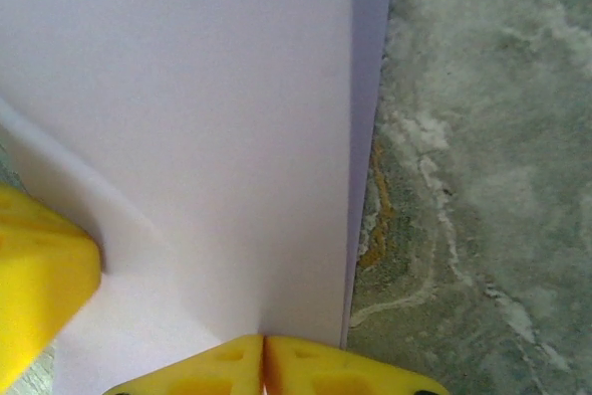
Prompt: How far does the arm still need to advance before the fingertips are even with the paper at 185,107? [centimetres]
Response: 1 cm

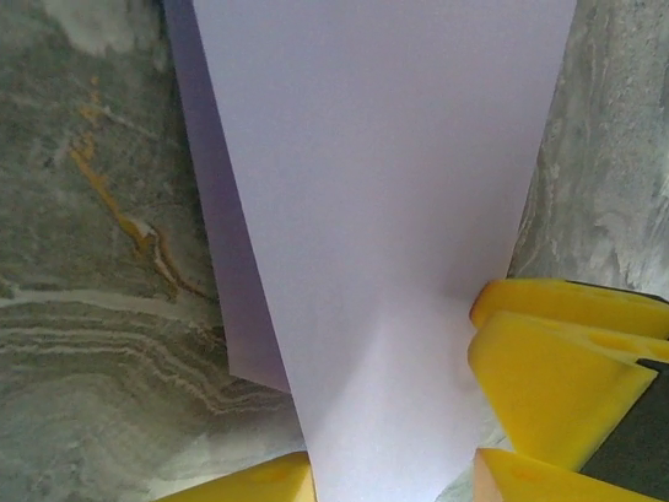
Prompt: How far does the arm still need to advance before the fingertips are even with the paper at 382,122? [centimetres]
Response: 3 cm

